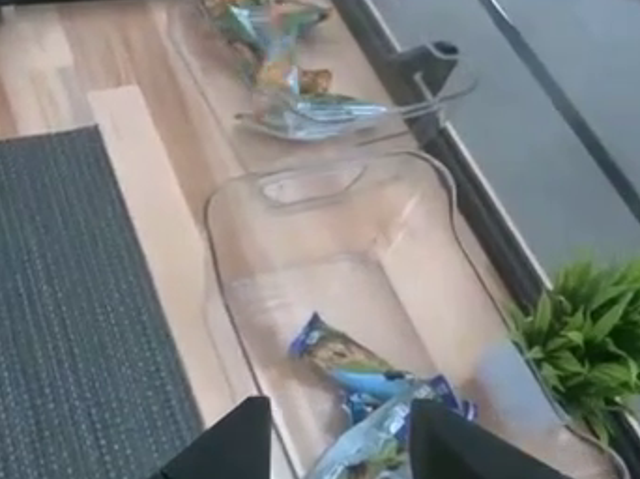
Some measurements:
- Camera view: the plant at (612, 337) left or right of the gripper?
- Pretty sure it's right.
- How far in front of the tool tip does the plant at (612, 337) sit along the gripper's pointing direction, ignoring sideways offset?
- Approx. 0.222 metres.
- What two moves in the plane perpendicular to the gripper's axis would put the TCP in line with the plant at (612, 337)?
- It's 0.174 metres right and 0.075 metres down.
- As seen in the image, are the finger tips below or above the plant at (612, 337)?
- In the image, the finger tips are below the plant at (612, 337).
